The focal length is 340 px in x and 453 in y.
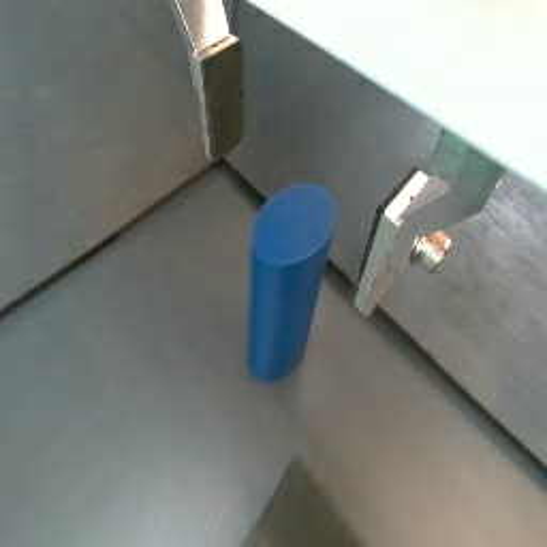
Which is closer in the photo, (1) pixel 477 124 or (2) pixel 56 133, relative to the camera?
(1) pixel 477 124

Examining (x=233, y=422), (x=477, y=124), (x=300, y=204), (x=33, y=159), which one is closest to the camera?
(x=477, y=124)

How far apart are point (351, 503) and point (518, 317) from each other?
14.4cm

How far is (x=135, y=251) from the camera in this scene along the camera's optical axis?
288 millimetres

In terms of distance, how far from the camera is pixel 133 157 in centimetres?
29.3

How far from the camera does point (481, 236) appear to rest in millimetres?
233

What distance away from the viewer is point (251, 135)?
0.33 metres

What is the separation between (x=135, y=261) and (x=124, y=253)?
0.50 inches

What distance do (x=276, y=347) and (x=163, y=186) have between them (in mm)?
173

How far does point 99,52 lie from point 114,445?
23.1 cm

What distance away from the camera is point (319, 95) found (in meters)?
0.29

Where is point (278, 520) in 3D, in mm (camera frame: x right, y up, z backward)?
(6, -100, -182)

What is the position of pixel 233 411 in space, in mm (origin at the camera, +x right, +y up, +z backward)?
(-22, -69, -228)

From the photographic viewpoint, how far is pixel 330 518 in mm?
168

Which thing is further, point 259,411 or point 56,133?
point 56,133

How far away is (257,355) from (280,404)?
0.109 feet

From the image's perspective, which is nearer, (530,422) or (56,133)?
(530,422)

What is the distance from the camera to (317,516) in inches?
6.74

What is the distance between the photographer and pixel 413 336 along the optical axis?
24.9cm

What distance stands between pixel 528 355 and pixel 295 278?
0.17 metres

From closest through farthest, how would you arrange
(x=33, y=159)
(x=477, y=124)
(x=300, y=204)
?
(x=477, y=124), (x=300, y=204), (x=33, y=159)

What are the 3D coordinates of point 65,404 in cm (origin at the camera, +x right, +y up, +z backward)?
(-13.5, -6.5, -22.2)

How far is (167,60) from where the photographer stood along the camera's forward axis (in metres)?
0.30
